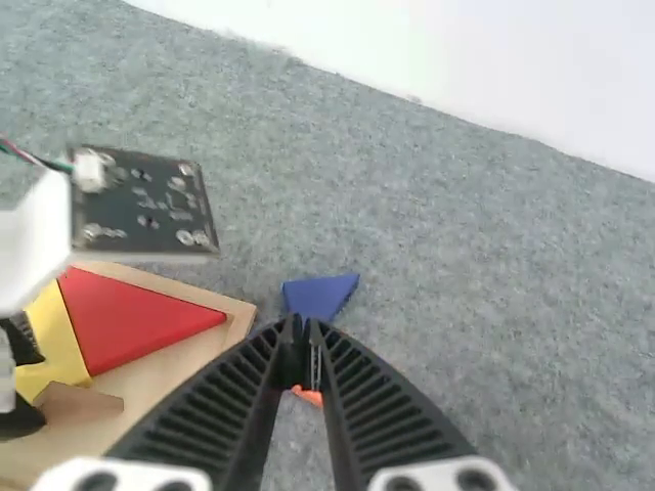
Prompt: Depth of pixel (551, 121) from the viewer? Use a full sentence.
Response: Pixel (551, 121) lies at roughly 391 mm from the camera.

Prompt: Is it the case that pixel (437, 358) lies farther from the camera than pixel (251, 19)?
Response: no

Prompt: Checking: how far is pixel (333, 315) from pixel (369, 335)? Use a full sentence.
Response: Measured point to point, pixel (333, 315) and pixel (369, 335) are 24 mm apart.

Prompt: How far does the camera sit from pixel (556, 64)? Use a full sentence.
Response: Measured from the camera, pixel (556, 64) is 358 mm away.

Prompt: If I'm looking through this camera, how far away is pixel (369, 335)? Use a full sentence.
Response: From where the picture was taken, pixel (369, 335) is about 265 mm away.

Prompt: How far is pixel (333, 315) from me, looking through this camera? Use a full sentence.
Response: Looking through the camera, pixel (333, 315) is about 261 mm away.

